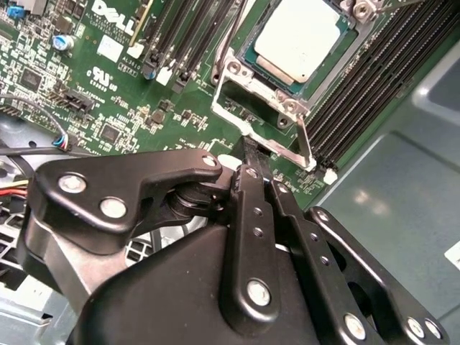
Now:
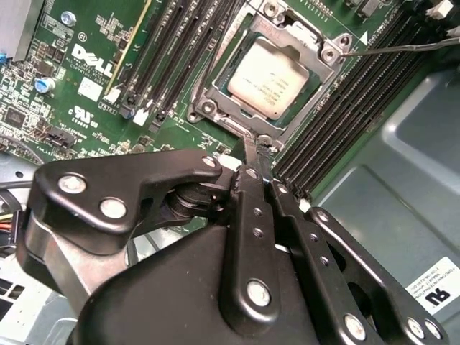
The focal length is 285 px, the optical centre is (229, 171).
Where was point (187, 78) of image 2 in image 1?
[212, 36]
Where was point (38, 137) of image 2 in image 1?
[54, 101]
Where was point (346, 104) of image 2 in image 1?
[376, 66]
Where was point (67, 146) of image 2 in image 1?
[85, 110]
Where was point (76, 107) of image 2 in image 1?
[95, 68]
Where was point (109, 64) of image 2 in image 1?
[131, 20]
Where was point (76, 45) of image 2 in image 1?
[96, 0]
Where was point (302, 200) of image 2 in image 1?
[328, 170]
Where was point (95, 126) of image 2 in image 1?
[114, 89]
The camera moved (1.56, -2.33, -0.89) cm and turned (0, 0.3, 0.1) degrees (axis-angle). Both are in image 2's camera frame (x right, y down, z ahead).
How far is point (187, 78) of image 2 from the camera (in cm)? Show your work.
Same point in image 1: (212, 36)
Lens distortion: small
With the camera's turn undone = (212, 36) rotated by (0, -0.3, -0.1) degrees = (210, 36)
Parallax in y = 36 - 78 = -42 px
Pixels from centre = 36 - 171 = -135 px
Depth = (focal length * move down - pixels from centre * move ahead) / parallax = (285 * (-2.33) - (-135) * (-0.89)) / (-42) = (-664.05 - 120.15) / (-42) = -784.2 / (-42) = 18.7 cm
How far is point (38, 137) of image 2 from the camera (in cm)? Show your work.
Same point in image 1: (54, 101)
Lens distortion: small
With the camera's turn undone = (54, 101) rotated by (0, -0.3, -0.1) degrees = (52, 101)
Parallax in y = 101 - 137 = -36 px
Pixels from centre = 101 - 171 = -70 px
Depth = (focal length * move down - pixels from centre * move ahead) / parallax = (285 * (-2.33) - (-70) * (-0.89)) / (-36) = (-664.05 - 62.3) / (-36) = -726.35 / (-36) = 20.2 cm
